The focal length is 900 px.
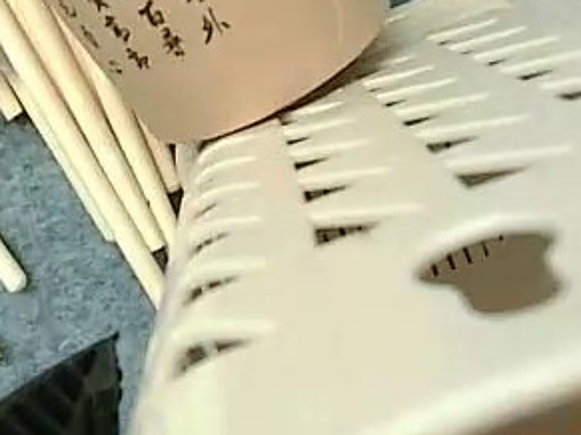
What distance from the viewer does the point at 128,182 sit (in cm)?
19.8

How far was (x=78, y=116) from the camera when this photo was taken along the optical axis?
19.3cm

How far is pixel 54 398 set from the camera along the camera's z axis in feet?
0.388

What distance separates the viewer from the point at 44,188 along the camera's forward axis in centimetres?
19.9

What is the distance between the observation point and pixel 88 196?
199mm

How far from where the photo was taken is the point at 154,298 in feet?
0.678

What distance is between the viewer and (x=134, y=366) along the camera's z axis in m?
0.212
